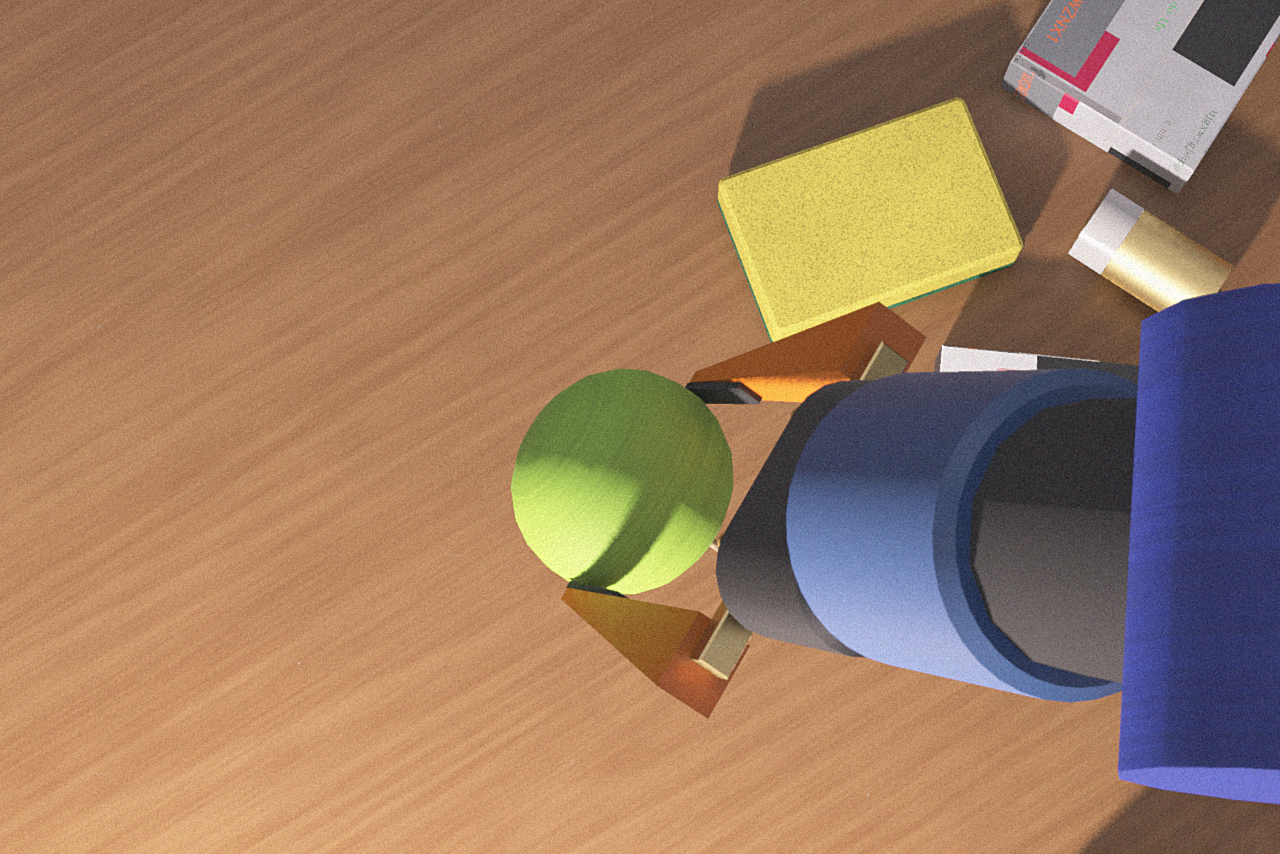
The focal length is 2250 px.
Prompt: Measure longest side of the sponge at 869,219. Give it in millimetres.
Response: 115 mm

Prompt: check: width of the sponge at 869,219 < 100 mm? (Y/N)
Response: Y

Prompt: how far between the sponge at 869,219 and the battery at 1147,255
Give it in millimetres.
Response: 117 mm

